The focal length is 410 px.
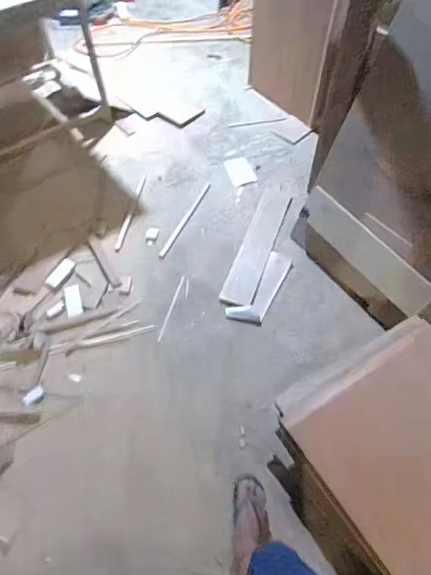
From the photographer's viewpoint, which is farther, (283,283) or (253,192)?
(253,192)

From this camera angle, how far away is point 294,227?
1988mm

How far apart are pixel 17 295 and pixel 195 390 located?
2.933 ft

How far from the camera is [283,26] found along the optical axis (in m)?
2.11

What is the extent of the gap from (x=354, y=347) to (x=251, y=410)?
1.642ft

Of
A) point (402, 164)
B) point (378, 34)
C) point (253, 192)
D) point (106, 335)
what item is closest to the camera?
point (378, 34)

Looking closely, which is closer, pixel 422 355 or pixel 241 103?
pixel 422 355

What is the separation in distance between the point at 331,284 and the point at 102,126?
1515 mm

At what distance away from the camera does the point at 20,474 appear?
141.1 cm

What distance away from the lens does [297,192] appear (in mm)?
2121

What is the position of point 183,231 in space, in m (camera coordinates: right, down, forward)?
(-0.161, -0.276, 2.030)

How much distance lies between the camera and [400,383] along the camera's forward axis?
159.8 cm

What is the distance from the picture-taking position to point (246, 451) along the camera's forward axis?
56.53 inches

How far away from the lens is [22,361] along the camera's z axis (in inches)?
64.32

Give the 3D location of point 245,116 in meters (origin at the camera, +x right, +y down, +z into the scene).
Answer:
(0.170, -1.003, 2.447)

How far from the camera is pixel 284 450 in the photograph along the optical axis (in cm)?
141.5

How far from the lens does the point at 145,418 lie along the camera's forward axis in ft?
5.16

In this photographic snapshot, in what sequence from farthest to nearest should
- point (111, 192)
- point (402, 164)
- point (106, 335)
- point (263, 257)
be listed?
point (111, 192) → point (263, 257) → point (106, 335) → point (402, 164)

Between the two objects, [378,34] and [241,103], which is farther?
[241,103]

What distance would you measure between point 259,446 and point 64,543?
722 mm

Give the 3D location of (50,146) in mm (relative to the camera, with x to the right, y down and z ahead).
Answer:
(-862, -735, 2128)

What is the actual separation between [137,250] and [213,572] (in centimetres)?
131.5

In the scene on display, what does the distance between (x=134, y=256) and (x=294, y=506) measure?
122.7 cm
